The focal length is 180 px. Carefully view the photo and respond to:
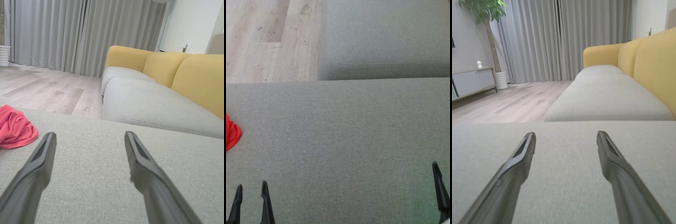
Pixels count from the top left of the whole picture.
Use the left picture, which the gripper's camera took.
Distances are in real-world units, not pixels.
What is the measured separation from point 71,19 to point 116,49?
1.339 m

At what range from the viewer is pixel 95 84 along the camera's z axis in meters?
3.006

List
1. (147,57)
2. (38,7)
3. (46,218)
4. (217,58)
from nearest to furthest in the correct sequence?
(46,218)
(217,58)
(147,57)
(38,7)

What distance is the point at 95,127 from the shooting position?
43.3 cm

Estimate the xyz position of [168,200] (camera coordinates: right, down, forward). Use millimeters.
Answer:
(21, 32, 64)

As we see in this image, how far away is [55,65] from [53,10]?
103.5 cm

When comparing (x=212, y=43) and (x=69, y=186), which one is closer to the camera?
(x=69, y=186)

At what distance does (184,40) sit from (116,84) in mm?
1621

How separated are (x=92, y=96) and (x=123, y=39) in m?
1.968

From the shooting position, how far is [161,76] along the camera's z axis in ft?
6.690

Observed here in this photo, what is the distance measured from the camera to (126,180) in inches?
10.55

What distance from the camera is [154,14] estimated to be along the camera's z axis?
358.5cm

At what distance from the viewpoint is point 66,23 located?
3.504 meters

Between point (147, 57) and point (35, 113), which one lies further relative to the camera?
point (147, 57)

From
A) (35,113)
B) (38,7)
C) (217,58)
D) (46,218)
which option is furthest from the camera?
(38,7)

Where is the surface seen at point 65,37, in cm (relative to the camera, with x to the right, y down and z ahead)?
(-95.9, -152.4, 356.9)

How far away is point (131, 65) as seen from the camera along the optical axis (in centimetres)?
291.9

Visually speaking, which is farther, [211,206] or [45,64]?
[45,64]

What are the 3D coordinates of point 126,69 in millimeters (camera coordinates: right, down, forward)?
(200, -624, 2641)

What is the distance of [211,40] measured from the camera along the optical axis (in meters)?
1.882

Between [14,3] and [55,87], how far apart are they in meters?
2.421

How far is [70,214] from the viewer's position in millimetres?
196

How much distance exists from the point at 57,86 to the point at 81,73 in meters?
1.546
